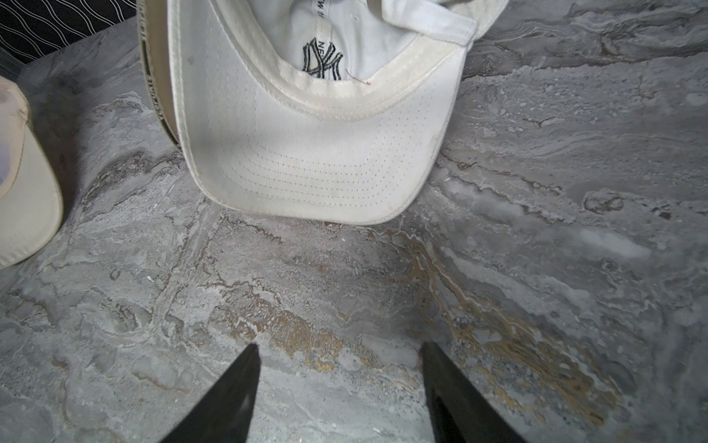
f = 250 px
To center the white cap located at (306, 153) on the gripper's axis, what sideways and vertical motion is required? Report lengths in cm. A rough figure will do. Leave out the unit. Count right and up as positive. [-3, 4]
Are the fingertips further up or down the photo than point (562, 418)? Up
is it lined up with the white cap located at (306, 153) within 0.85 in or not No
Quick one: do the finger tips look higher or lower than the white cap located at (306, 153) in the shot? Lower
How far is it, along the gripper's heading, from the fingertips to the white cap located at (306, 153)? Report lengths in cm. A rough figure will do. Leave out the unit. 13
